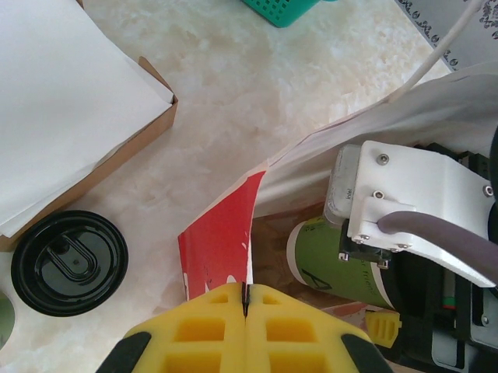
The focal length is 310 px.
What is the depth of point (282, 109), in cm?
40.7
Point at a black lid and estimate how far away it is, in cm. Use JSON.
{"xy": [68, 262], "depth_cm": 27.0}
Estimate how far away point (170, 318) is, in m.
0.071
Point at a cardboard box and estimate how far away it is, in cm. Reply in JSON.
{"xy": [116, 155], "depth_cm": 28.4}
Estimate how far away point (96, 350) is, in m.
0.284
